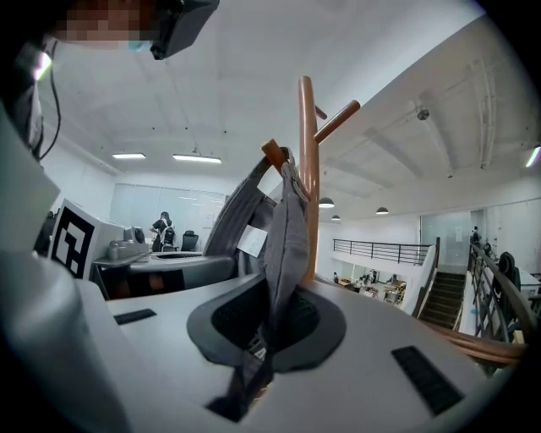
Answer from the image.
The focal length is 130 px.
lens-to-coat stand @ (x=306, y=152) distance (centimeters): 19
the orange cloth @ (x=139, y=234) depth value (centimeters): Not in frame.
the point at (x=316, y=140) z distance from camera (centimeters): 19
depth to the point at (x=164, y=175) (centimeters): 337
